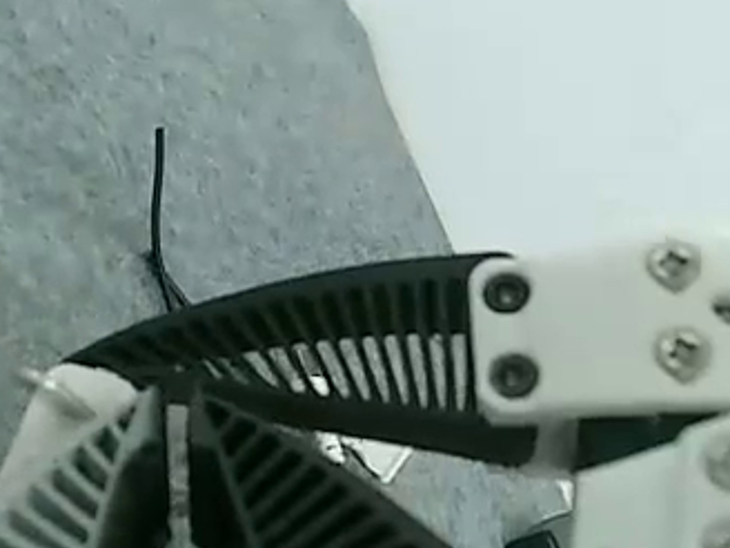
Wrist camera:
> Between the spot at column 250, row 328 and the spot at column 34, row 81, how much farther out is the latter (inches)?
approximately 9.6 inches
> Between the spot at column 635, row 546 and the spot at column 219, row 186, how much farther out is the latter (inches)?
approximately 14.2 inches
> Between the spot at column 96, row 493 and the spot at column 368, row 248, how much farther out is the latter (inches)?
approximately 19.2 inches
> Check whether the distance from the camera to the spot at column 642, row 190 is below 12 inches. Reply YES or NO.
NO
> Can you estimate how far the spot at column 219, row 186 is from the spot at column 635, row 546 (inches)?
approximately 15.0 inches
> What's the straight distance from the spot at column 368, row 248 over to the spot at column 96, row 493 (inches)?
approximately 19.3 inches
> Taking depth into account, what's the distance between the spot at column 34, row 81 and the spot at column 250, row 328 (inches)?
approximately 11.1 inches
